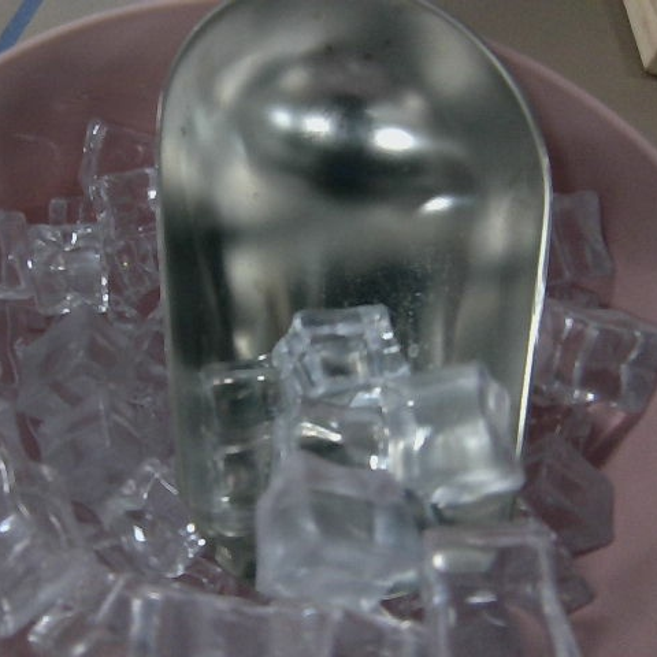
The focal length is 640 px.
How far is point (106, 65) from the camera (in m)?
0.195
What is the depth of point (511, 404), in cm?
15.4
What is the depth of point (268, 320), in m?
0.169
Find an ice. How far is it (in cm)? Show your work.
Position in the image: (367, 561)
Edges: (256, 519), (419, 545)
Apparent span = √((419 − 256)² + (545 − 519)²) = 165 px
Actual span ≈ 2.8 cm
Distance from the camera = focal length × actual span ÷ apparent span = 640 × 2.8 ÷ 165 = 10.9 cm
